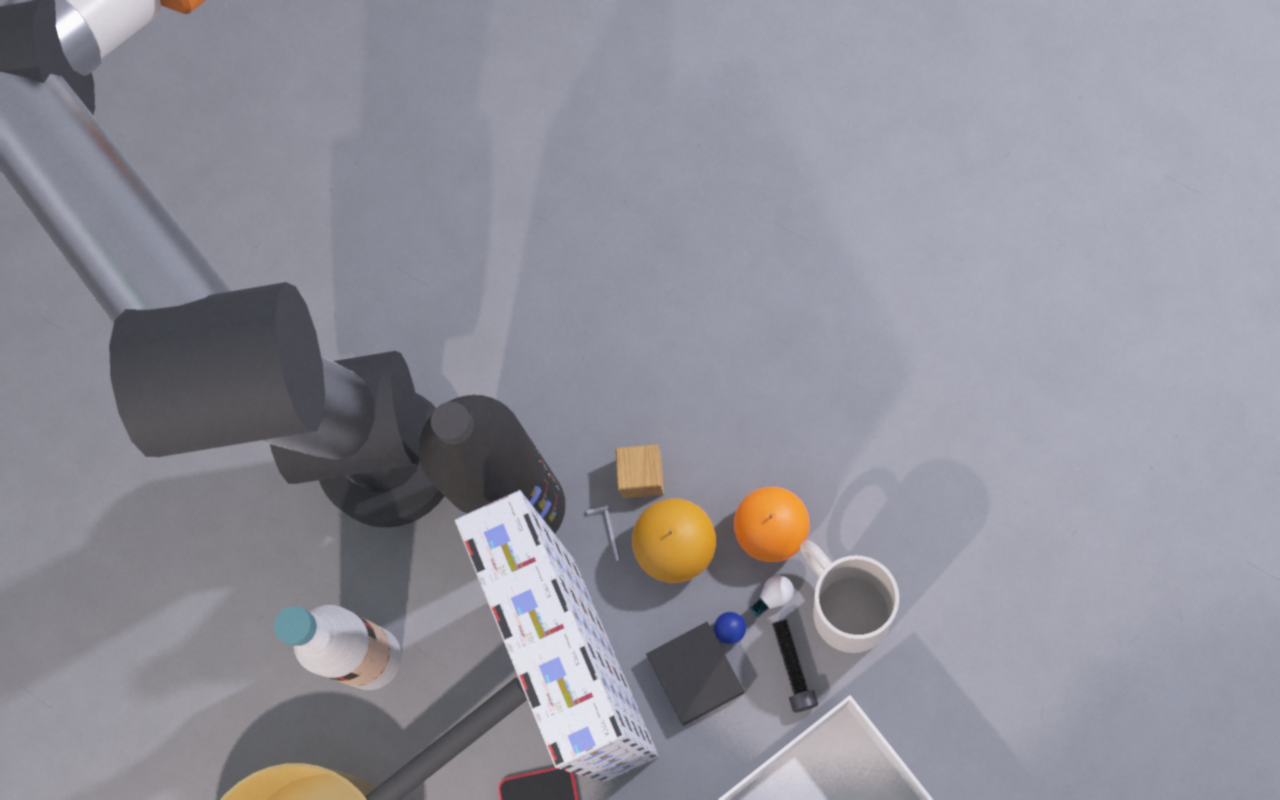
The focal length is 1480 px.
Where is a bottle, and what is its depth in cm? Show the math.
Position in the image: (340, 645)
Edges: (321, 675), (352, 613)
Size in pixels = sqrt((352 - 321)^2 + (675 - 613)^2) = 69 px
Physical size: about 5.7 cm
Depth = focal length * physical size / size in pixels = 1480 * 5.7 / 69 = 122.3 cm
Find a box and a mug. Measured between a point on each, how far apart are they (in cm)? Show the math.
Box: pixel (695, 673), depth: about 134.9 cm
Mug: pixel (851, 599), depth: about 137.2 cm
Gap across the image: about 15.9 cm
Depth gap = 137.2 - 134.9 = 2.3 cm
Straight-line distance = sqrt(gap across the image^2 + depth gap^2) = sqrt(15.9^2 + 2.3^2) = 16.1 cm
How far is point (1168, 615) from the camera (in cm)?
134.4
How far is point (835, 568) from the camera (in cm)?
130.2
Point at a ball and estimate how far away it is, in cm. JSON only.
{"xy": [730, 628], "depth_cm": 135.0}
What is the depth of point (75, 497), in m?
1.481
